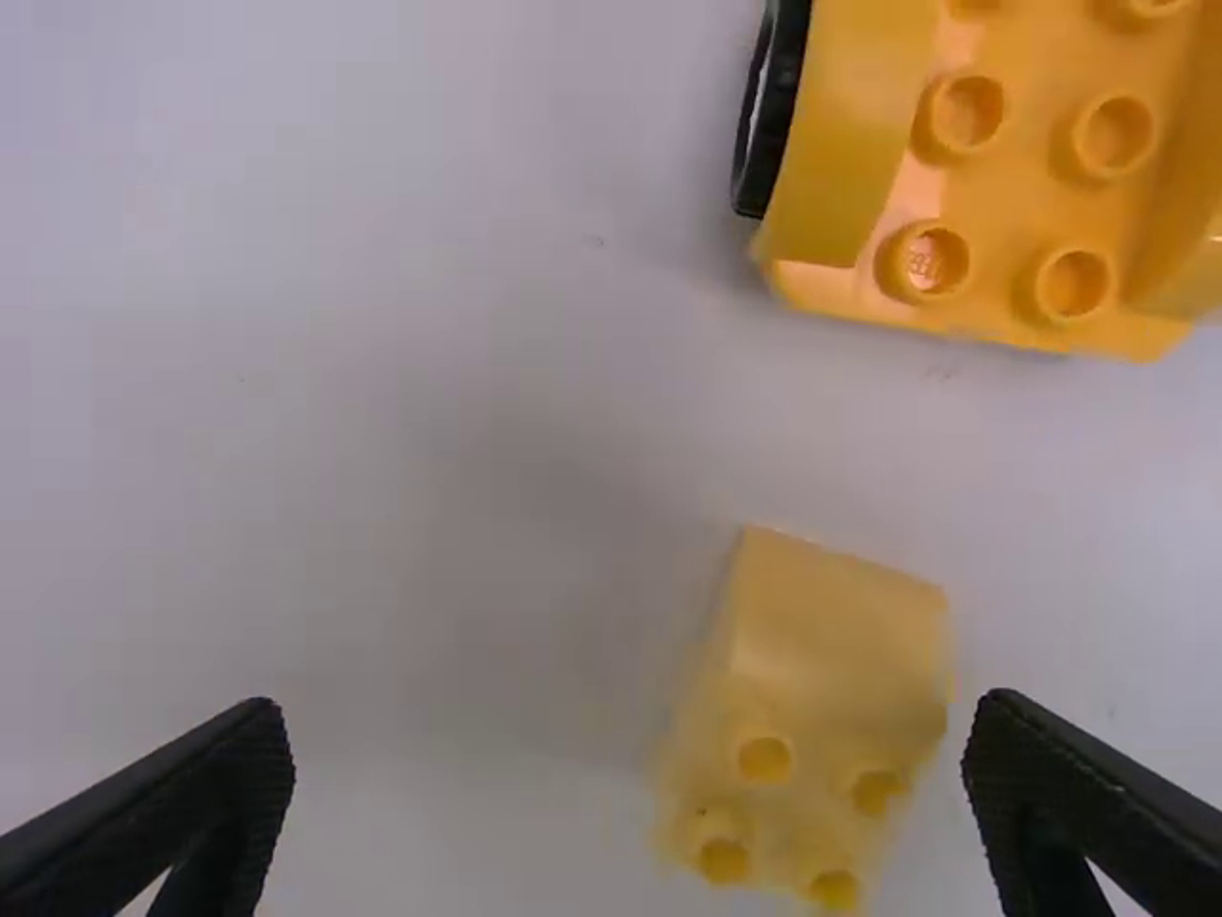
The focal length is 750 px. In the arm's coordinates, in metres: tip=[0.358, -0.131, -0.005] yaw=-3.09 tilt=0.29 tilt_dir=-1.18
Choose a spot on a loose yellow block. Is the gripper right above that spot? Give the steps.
Loose yellow block: pixel (816, 669)
Spot straight below the gripper: (646, 652)
Offset right in the picture ≈ 0.023 m
Offset up in the picture ≈ 0.007 m (measured in the arm's xy plane; from this camera angle, the point appears below the landing spot)
Picture right, in the arm's axes = (cos(yaw), sin(yaw)) = (cos(-3.09), sin(-3.09)) = (-0.999, -0.052)
Picture up, in the arm's axes = (-sin(yaw), cos(yaw)) = (0.052, -0.999)
Move = offset right × picture right + offset up × picture up = 0.023 × (-0.999, -0.052) + 0.007 × (0.052, -0.999) = (-0.023, -0.008) m
Goal = tip + move = (0.358, -0.131) + (-0.023, -0.008) = (0.335, -0.139) m
Length of the move = √((-0.023)² + (-0.008)²) = 0.024 m
Lined up (within 0.02 m)? 0.024 ≥ 0.02, so no
